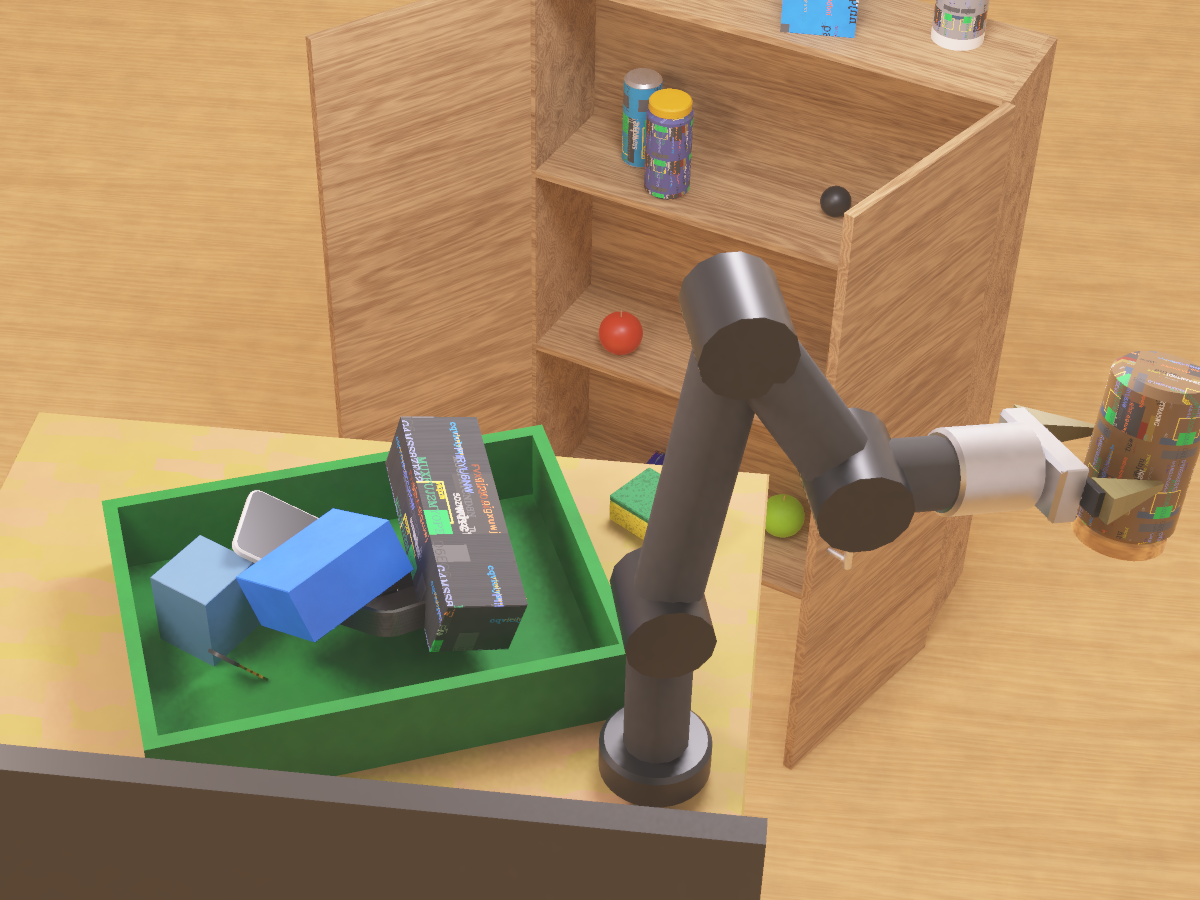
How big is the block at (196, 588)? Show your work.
Actual size ~ 9.4 cm
Edges: (170, 560), (243, 639)
Apparent size = sqrt((243 - 170)**2 + (639 - 560)**2) = 108 px
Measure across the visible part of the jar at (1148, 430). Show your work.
Actual size ~ 15.8 cm
Edges: (1112, 557), (1171, 354)
Apparent size = sqrt((1171 - 1112)**2 + (557 - 354)**2) = 211 px
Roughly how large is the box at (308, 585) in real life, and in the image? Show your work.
Actual size ~ 13.8 cm
Edges: (259, 620), (391, 528)
Apparent size = sqrt((391 - 259)**2 + (620 - 528)**2) = 161 px
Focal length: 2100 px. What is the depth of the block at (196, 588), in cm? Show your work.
Depth = focal length * actual size / apparent size = 2100 * 9.4 / 108 = 182.8 cm
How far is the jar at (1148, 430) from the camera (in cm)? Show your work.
Depth = focal length * actual size / apparent size = 2100 * 15.8 / 211 = 157.3 cm
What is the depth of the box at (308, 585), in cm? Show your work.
Depth = focal length * actual size / apparent size = 2100 * 13.8 / 161 = 180.0 cm
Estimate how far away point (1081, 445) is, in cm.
346.1
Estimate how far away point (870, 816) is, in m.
2.855
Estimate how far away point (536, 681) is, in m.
1.701
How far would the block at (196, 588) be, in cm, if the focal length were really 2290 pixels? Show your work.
Depth = focal length * actual size / apparent size = 2290 * 9.4 / 108 = 199.3 cm
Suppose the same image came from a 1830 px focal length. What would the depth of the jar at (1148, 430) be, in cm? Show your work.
Depth = focal length * actual size / apparent size = 1830 * 15.8 / 211 = 137.0 cm
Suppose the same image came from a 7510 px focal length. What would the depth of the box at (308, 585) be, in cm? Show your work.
Depth = focal length * actual size / apparent size = 7510 * 13.8 / 161 = 643.7 cm
